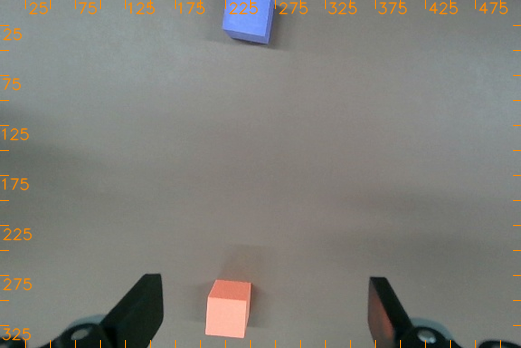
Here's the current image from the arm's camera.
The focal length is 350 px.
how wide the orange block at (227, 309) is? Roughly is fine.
67 millimeters
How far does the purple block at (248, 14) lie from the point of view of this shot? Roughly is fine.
469 millimeters
